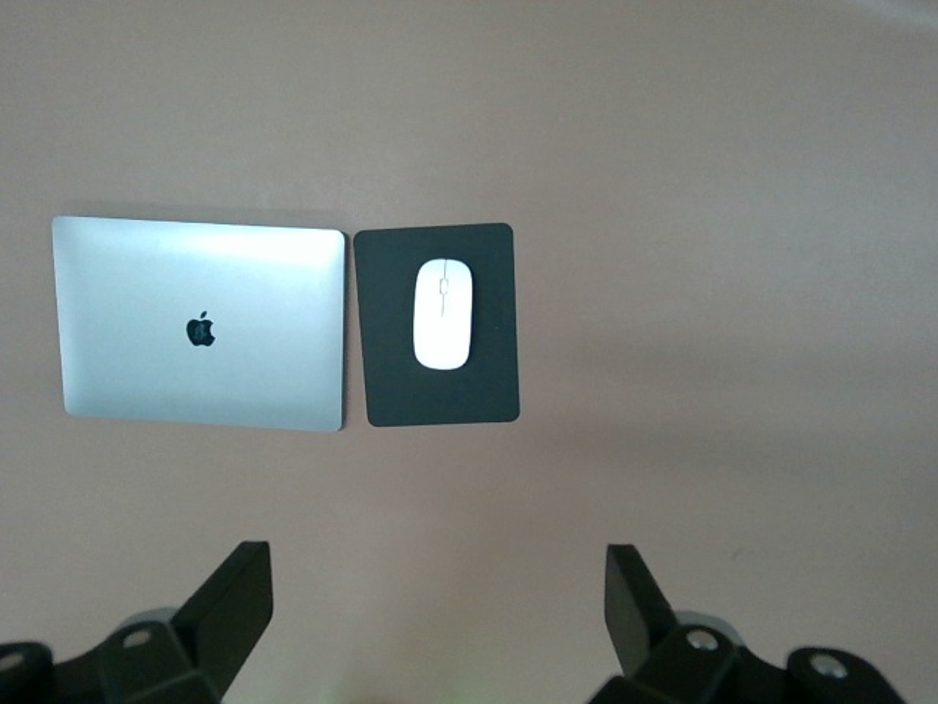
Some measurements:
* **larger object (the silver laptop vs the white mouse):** silver laptop
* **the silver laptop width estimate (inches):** 8.2
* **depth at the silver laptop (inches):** 23.2
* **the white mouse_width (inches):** 2.3
